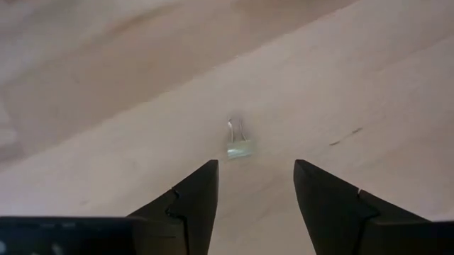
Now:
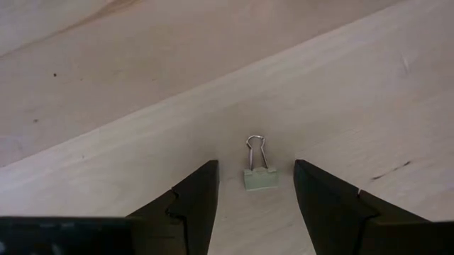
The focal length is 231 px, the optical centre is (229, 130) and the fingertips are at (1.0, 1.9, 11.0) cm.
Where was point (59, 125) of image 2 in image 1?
[77, 119]
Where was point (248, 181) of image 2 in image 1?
[230, 152]
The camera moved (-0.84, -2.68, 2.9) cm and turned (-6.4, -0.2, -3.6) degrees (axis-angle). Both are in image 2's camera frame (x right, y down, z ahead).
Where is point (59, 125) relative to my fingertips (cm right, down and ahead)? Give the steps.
In image 1: (77, 119)
Lens distortion: small
Corrected for the turn = (77, 119) rotated by (6.4, 0.2, 3.6) degrees = (78, 83)
Parallax in y = 83 - 125 = -42 px
Pixels from centre = 83 - 130 = -47 px
Depth = (focal length * move down - pixels from centre * move ahead) / parallax = (231 * (-2.68) - (-47) * 2.9) / (-42) = (-619.08 - (-136.3)) / (-42) = -482.78 / (-42) = 11.5 cm
Right of the camera = (x - centre x) * depth / focal length = (59 - 229) * 11.5 / 231 = -8.5 cm
Down from the camera = (y - centre y) * depth / focal length = (125 - 130) * 11.5 / 231 = -0.2 cm
Offset = (right, down, depth) - fingertips = (-8.5, -0.2, 11.5) - (1.0, 1.9, 11.0) = (-9.5, -2.1, 0.5) cm
Between the fingers? no
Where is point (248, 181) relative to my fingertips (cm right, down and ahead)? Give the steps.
In image 1: (230, 152)
Lens distortion: small
Corrected for the turn = (230, 152) rotated by (6.4, 0.2, 3.6) degrees = (230, 126)
Parallax in y = 126 - 181 = -55 px
Pixels from centre = 126 - 130 = -4 px
Depth = (focal length * move down - pixels from centre * move ahead) / parallax = (231 * (-2.68) - (-4) * 2.9) / (-55) = (-619.08 - (-11.6)) / (-55) = -607.48 / (-55) = 11.0 cm
Right of the camera = (x - centre x) * depth / focal length = (248 - 229) * 11.0 / 231 = 0.9 cm
Down from the camera = (y - centre y) * depth / focal length = (181 - 130) * 11.0 / 231 = 2.4 cm
Offset = (right, down, depth) - fingertips = (0.9, 2.4, 11.0) - (1.0, 1.9, 11.0) = (-0.1, 0.5, 0.0) cm
Between the fingers? yes
